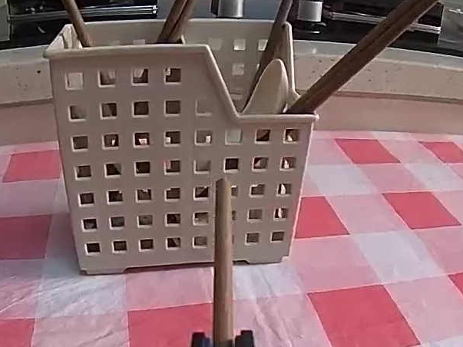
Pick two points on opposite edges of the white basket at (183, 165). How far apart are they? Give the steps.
True span ≈ 14.1 cm
Opposite edges: (59, 150), (309, 134)
Apparent span = √((309 − 59)² + (150 − 134)²) = 251 px
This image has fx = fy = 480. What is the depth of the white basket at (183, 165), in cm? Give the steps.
Distance from the camera = focal length × true span / apparent span = 480 × 14.1 / 251 = 27.0 cm
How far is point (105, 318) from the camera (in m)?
0.271
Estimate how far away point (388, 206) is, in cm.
39.3
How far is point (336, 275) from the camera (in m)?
0.316
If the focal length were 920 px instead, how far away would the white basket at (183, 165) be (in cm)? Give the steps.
Distance from the camera = focal length × true span / apparent span = 920 × 14.1 / 251 = 51.7 cm
